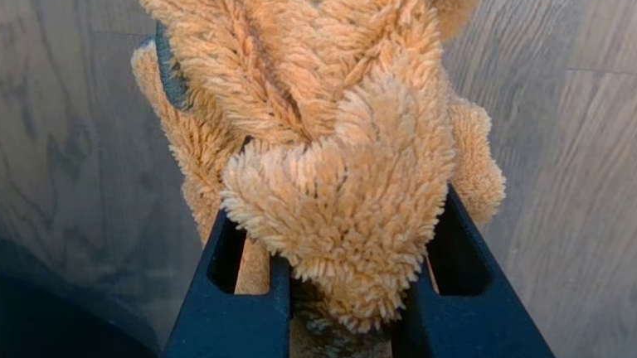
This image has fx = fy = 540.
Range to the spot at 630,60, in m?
0.39 metres.
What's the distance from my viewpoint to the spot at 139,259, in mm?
459 millimetres.
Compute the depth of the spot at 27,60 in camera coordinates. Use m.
0.39 metres.
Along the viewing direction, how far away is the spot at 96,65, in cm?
39 centimetres.
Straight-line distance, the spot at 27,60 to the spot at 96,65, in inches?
2 inches.
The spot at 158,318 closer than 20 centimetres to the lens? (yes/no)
No.
